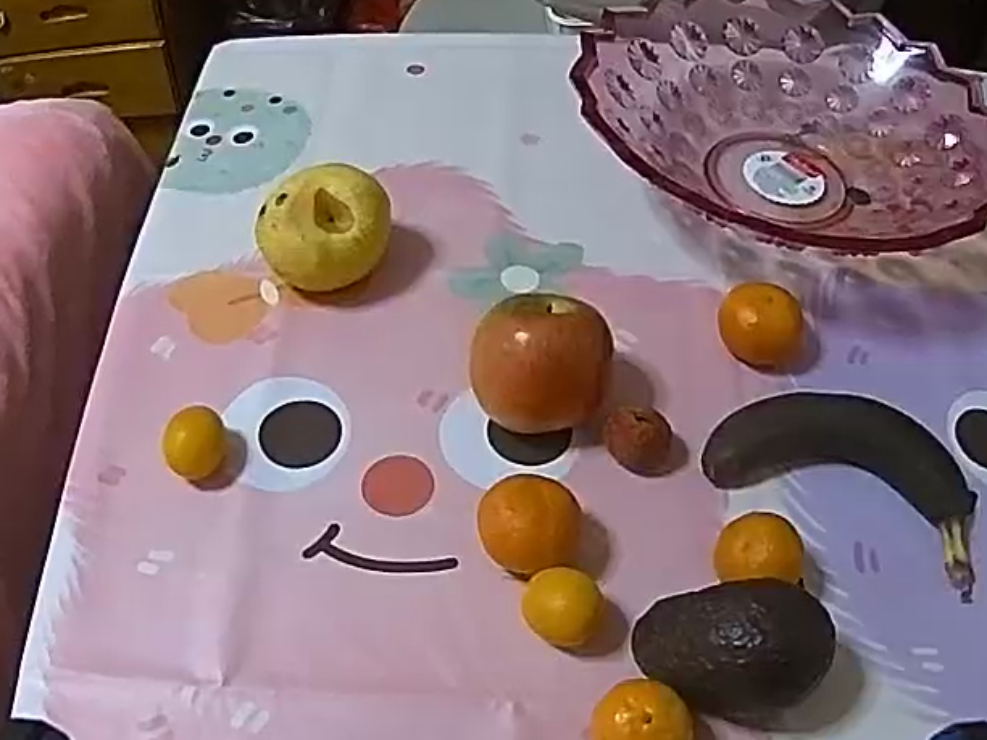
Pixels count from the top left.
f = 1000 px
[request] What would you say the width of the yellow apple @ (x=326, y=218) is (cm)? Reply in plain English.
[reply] Something like 7.1 cm.
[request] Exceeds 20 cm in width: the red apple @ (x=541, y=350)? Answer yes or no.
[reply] No.
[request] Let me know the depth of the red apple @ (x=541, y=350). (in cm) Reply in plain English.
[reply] 44.3 cm, roughly.
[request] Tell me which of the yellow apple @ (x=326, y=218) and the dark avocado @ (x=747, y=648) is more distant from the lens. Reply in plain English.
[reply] The farther one is the yellow apple.
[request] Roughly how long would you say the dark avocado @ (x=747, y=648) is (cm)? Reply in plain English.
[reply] About 8.0 cm.
